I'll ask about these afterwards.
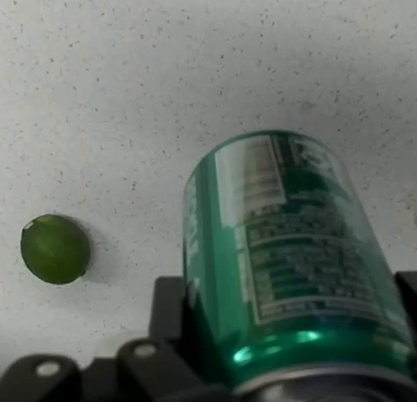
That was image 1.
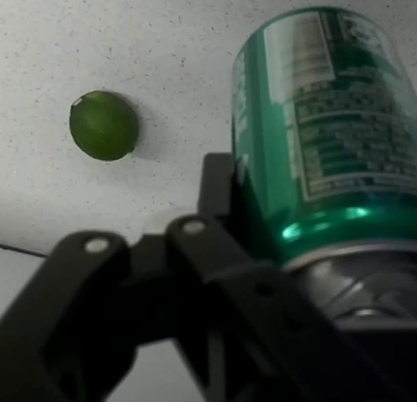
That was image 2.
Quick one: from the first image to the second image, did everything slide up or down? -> Up
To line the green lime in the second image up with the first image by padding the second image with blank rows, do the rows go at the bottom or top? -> Top
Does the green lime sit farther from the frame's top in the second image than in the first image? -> No
